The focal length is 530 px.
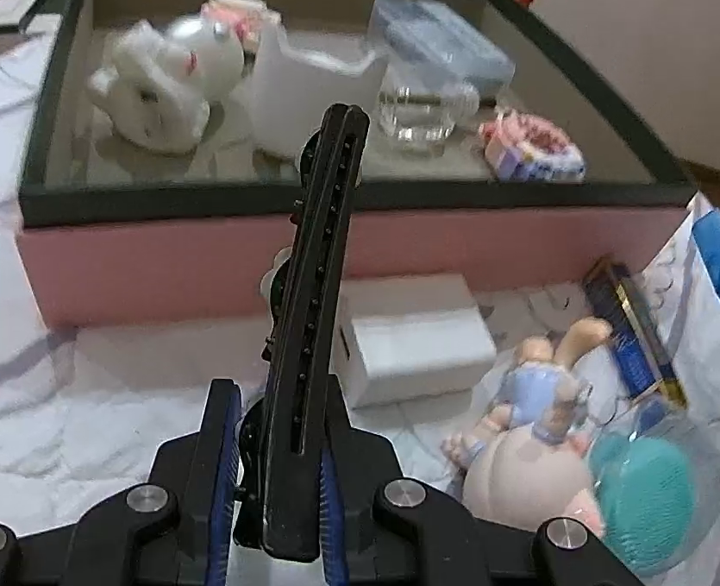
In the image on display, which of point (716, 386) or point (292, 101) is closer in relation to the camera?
point (292, 101)

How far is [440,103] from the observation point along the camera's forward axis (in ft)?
0.860

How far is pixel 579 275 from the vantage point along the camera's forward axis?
23.4cm

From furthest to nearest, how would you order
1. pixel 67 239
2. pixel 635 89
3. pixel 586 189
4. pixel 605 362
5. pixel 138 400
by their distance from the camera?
pixel 635 89, pixel 605 362, pixel 586 189, pixel 138 400, pixel 67 239

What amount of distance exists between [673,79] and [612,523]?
6.595 feet

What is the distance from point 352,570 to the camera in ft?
0.218

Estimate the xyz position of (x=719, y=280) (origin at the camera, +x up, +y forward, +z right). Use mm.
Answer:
(2, 187, 153)

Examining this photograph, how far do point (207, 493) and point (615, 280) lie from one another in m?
0.203

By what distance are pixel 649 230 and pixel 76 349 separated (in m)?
0.244

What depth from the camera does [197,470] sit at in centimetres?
8.2

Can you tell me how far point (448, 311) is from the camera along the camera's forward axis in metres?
0.180

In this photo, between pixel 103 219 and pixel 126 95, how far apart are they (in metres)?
0.084

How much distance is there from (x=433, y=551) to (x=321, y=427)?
32 millimetres

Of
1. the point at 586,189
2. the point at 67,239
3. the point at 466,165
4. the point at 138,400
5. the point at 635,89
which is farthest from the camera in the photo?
the point at 635,89

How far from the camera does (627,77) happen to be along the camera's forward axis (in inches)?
62.25

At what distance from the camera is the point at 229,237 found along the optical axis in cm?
14.6

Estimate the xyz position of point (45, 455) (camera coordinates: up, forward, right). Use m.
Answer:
(-0.048, 0.127, -0.087)

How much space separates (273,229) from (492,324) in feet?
0.332

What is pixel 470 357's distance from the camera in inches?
6.74

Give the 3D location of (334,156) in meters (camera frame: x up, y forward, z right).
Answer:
(0.029, 0.111, -0.005)

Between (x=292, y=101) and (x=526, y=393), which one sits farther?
(x=292, y=101)

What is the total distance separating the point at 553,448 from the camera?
0.460 feet

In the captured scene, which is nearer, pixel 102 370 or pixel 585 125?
pixel 102 370
